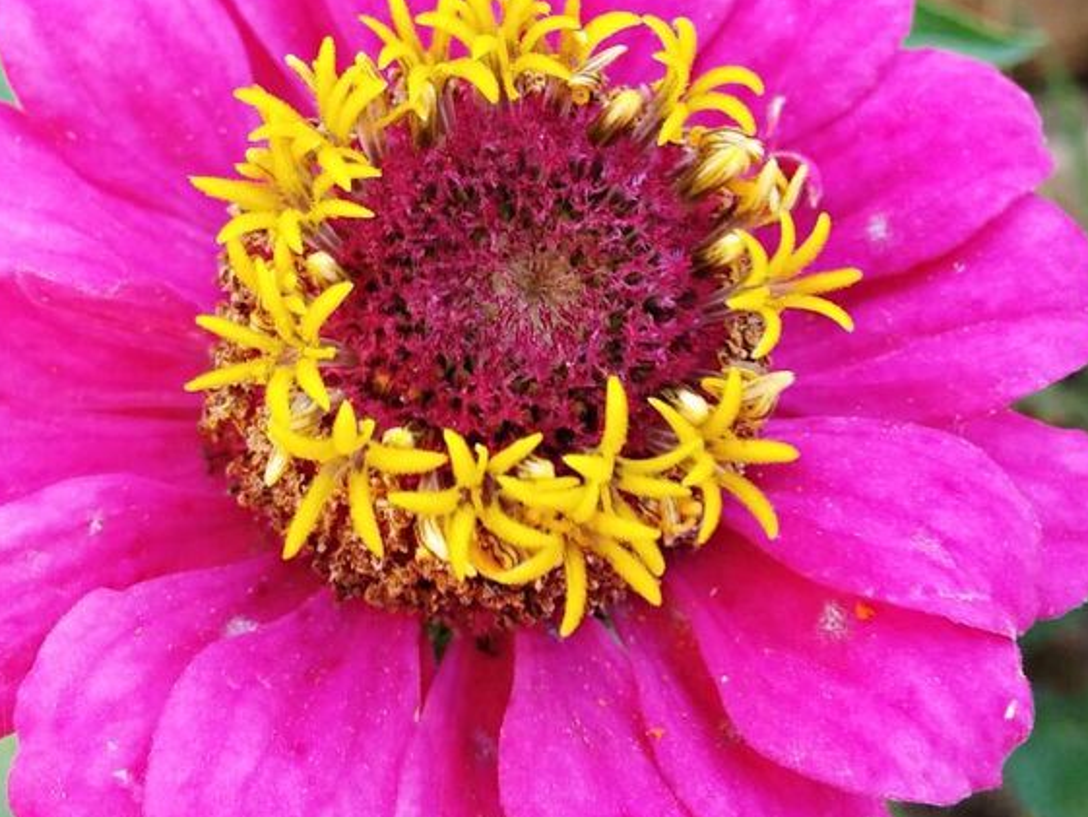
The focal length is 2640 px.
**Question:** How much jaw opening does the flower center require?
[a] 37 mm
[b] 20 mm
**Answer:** a

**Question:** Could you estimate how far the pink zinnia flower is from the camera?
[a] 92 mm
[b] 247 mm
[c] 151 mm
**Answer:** c

